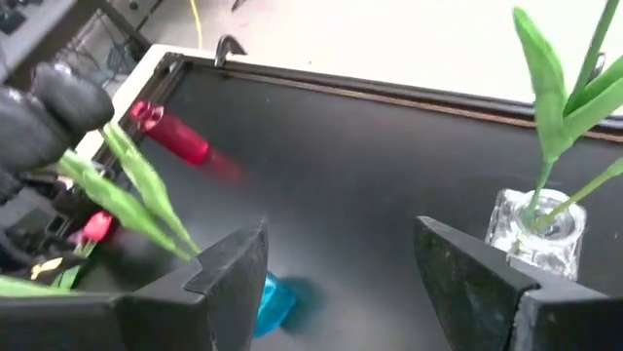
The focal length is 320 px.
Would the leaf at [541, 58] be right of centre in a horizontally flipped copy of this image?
no

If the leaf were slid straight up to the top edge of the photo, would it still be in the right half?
yes

